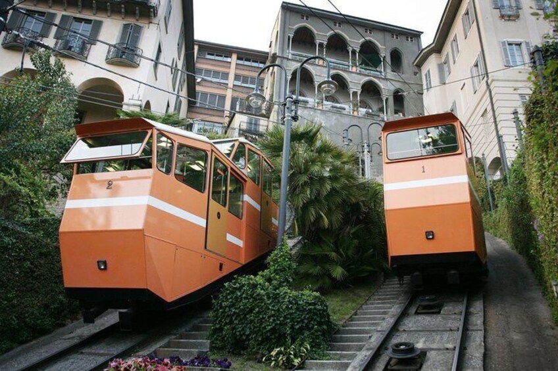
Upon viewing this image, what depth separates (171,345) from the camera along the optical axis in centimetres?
662

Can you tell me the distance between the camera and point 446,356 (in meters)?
5.31

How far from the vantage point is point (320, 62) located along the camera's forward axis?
111 feet

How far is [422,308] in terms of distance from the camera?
25.9 feet

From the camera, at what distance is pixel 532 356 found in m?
5.17

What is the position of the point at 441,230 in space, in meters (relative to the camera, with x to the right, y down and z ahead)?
(3.21, 0.88, 7.52)

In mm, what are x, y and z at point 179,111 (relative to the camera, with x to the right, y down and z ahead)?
(-7160, -5340, 27328)

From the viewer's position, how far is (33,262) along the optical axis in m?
7.86

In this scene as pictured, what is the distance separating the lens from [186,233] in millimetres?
6723

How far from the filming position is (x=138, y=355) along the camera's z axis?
606cm

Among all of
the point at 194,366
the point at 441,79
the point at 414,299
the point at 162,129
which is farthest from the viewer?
the point at 441,79

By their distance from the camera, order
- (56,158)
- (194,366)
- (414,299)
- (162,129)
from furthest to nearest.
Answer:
(56,158)
(414,299)
(162,129)
(194,366)

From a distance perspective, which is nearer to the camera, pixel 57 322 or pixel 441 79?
pixel 57 322

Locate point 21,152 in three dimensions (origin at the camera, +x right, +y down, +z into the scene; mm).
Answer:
(-6040, -787, 8922)

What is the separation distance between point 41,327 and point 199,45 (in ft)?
131

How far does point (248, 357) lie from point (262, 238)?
459 cm

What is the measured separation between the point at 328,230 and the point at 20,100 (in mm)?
8645

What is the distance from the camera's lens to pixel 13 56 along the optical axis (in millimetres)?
17344

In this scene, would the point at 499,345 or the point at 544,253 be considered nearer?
the point at 499,345

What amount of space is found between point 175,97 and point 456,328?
76.1ft

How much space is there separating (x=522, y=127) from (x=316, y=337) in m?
6.51

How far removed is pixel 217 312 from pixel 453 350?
12.5 feet
